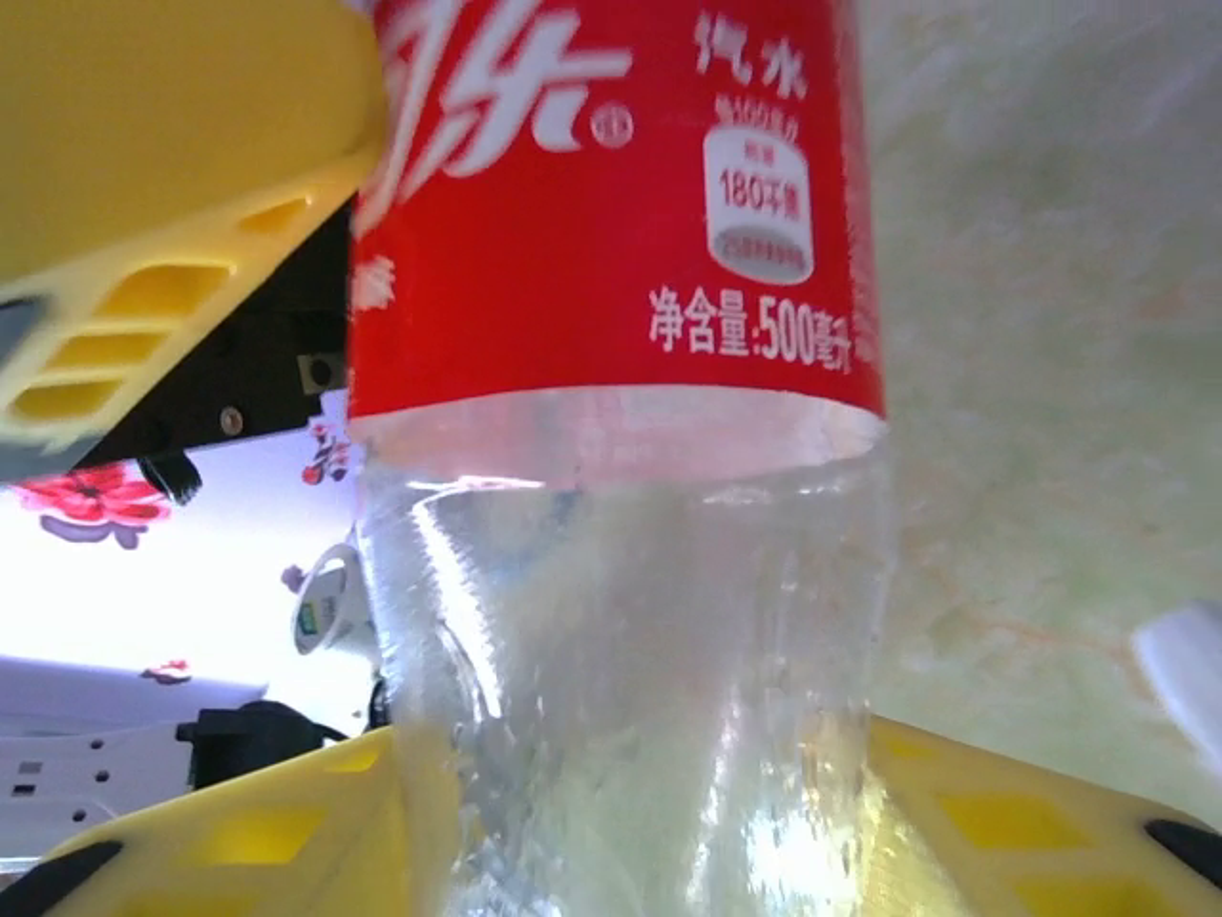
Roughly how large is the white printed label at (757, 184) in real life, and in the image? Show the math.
True span: about 1.4 cm
Edge pixels: (755, 129), (762, 281)
Span in pixels = sqrt((762 - 755)^2 + (281 - 129)^2) = 152 px
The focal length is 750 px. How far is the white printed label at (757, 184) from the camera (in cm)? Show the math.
Depth = focal length * true span / span in pixels = 750 * 1.4 / 152 = 6.9 cm
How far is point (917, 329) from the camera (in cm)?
32.1
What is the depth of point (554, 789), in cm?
6.7
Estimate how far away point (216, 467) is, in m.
0.64
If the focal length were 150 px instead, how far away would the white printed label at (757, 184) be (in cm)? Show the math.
Depth = focal length * true span / span in pixels = 150 * 1.4 / 152 = 1.4 cm
